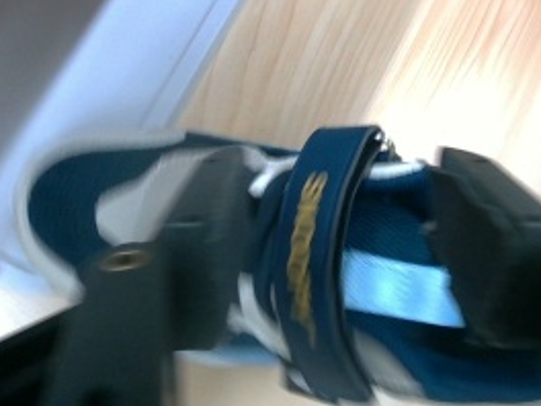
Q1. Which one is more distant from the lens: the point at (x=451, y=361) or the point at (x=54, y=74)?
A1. point at (x=54, y=74)

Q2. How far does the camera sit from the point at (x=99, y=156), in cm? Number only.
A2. 19.0

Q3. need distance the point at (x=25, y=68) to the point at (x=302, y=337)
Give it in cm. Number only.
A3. 19.4

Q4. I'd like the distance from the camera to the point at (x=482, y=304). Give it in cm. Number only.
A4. 8.1

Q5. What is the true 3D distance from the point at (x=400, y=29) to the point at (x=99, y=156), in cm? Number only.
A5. 16.9

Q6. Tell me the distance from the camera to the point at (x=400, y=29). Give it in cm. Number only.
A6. 23.9

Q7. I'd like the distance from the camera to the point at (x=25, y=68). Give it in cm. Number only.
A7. 22.0

